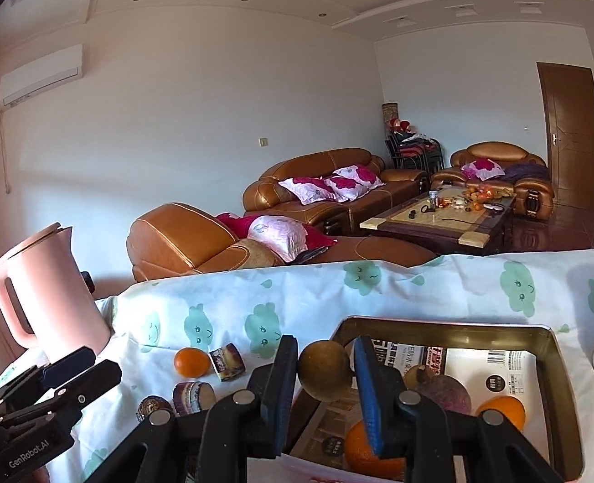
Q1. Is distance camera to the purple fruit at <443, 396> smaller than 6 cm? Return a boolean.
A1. False

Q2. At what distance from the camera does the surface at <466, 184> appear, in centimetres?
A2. 277 cm.

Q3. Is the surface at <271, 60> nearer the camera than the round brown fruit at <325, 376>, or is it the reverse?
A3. The round brown fruit at <325, 376>.

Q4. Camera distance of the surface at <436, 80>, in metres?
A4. 3.41 m.

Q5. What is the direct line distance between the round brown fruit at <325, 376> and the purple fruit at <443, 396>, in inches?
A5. 4 in.

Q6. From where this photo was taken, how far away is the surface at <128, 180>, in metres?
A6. 1.98 m.

